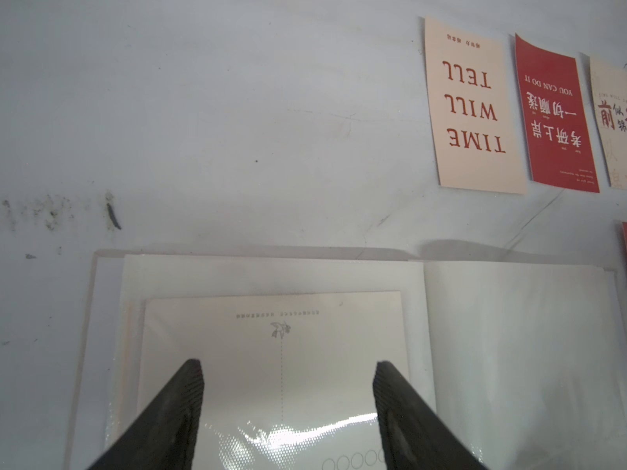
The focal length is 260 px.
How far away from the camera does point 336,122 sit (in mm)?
186

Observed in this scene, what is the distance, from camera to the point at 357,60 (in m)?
0.202

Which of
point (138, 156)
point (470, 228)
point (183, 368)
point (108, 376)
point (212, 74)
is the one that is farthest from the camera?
point (470, 228)

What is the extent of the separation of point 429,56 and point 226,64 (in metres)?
0.171

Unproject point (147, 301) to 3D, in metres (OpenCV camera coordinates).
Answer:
(-0.082, 0.030, 0.124)

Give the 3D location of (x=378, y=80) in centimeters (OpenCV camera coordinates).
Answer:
(5.0, -11.2, 20.6)

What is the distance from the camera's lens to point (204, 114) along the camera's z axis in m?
0.156

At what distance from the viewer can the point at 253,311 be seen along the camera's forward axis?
0.140 metres

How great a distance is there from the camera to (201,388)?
0.093 meters

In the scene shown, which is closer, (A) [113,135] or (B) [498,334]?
(A) [113,135]

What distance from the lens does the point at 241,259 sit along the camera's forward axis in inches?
5.70

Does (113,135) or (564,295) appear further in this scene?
(564,295)

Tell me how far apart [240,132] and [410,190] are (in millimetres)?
126

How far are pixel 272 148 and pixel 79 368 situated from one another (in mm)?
147

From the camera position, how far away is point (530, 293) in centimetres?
21.3

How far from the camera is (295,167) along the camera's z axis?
0.559 feet

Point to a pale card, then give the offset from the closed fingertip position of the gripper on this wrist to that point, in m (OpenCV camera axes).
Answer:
(330, 337), offset (0.016, 0.005, 0.054)

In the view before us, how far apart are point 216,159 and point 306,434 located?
151 mm
